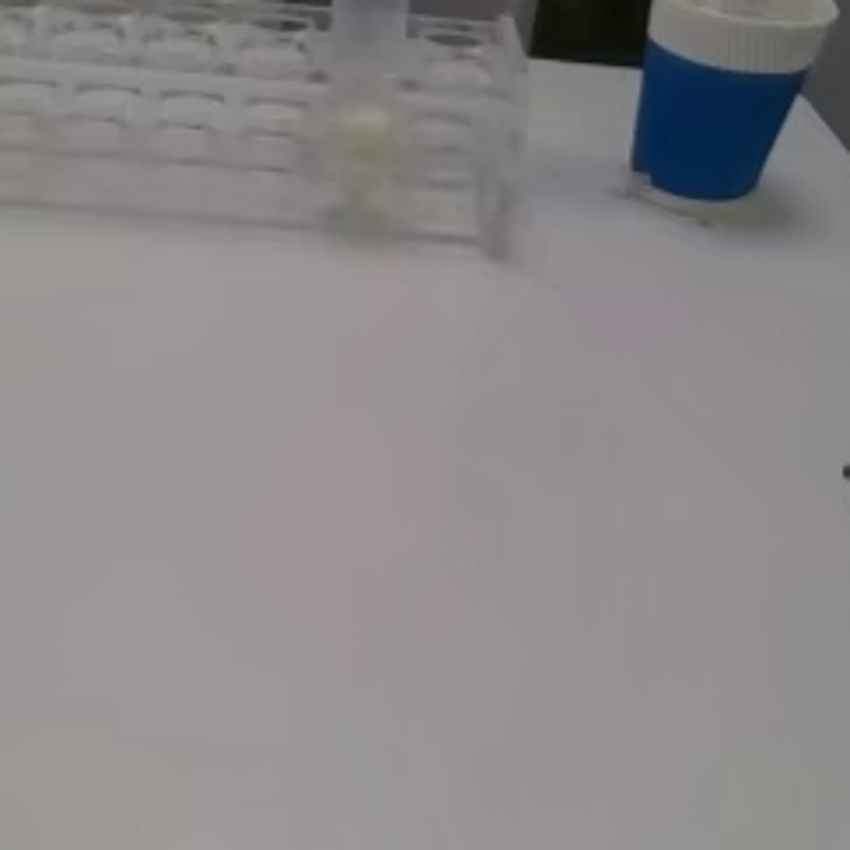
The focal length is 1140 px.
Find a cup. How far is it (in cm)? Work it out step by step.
Pixel: (736, 22)
Edge pixels: (644, 78), (797, 97)
Apparent size = sqrt((797 - 644)**2 + (97 - 78)**2) = 154 px
Physical size ~ 6.4 cm
Distance = focal length * physical size / apparent size = 1140 * 6.4 / 154 = 47.4 cm
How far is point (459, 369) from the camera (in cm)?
40.8
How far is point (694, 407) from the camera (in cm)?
40.1
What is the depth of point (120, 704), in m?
0.282
